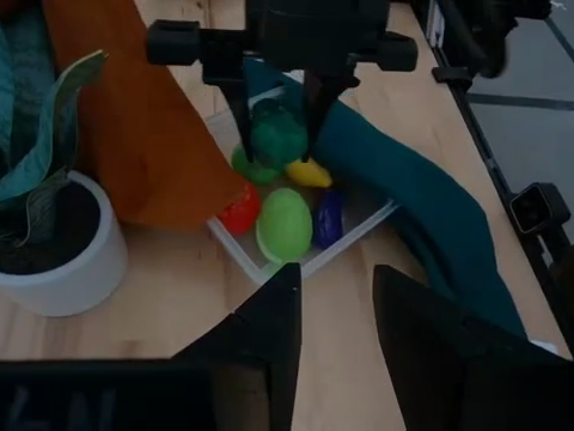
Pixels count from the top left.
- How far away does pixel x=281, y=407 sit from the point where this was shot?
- 7.2 centimetres
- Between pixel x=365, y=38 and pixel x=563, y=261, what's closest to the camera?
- pixel x=365, y=38
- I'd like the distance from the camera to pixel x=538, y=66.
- 217.2 centimetres
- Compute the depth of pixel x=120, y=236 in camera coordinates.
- 31.6 centimetres
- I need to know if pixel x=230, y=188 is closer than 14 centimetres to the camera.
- no
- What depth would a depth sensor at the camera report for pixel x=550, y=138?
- 186.2 centimetres
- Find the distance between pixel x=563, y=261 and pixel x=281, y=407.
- 43.9 centimetres
